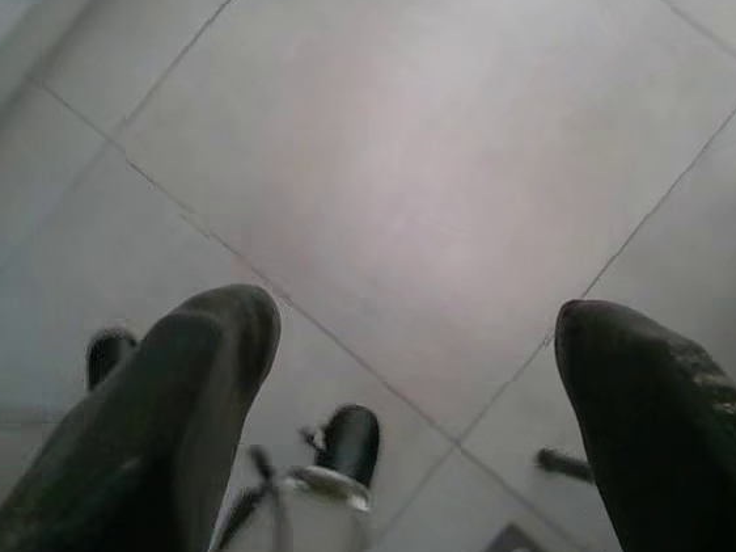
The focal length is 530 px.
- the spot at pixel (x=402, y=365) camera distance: 0.626 meters
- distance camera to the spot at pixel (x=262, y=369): 0.099 meters
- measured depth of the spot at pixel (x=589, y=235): 0.615 meters
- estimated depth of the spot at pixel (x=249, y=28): 0.662 meters
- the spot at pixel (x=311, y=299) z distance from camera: 0.639 meters
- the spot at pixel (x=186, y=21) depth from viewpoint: 0.673 meters
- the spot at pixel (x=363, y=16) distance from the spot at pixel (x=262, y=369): 0.643 meters
